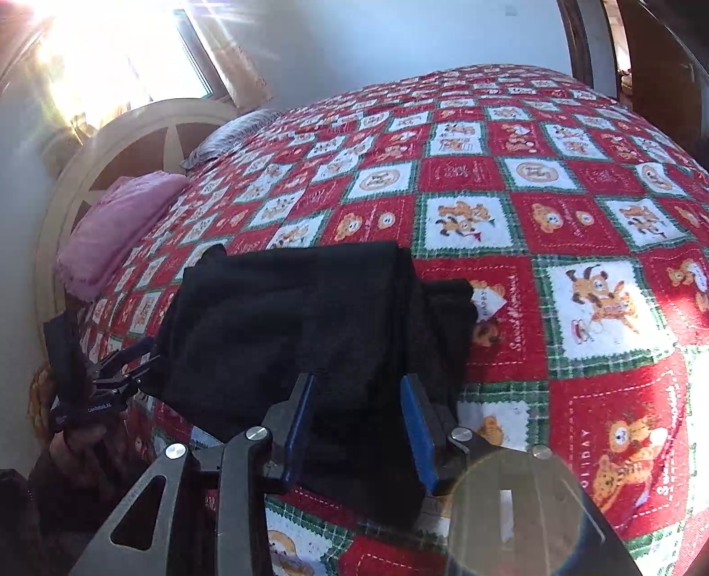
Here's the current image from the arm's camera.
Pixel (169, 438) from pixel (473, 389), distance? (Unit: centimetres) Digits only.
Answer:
29.0
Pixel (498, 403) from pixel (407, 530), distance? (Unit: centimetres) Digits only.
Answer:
8.5
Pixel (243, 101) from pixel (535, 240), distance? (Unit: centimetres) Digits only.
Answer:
202.1
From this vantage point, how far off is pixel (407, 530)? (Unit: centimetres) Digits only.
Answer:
10.2
